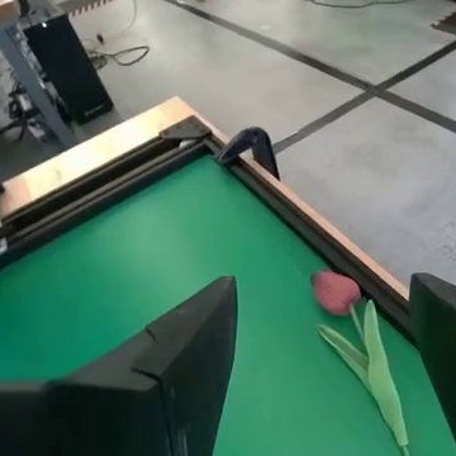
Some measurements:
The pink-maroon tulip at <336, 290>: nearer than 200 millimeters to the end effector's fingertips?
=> no
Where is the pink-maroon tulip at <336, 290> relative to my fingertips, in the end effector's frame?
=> right 40 millimeters, down 123 millimeters and forward 219 millimeters
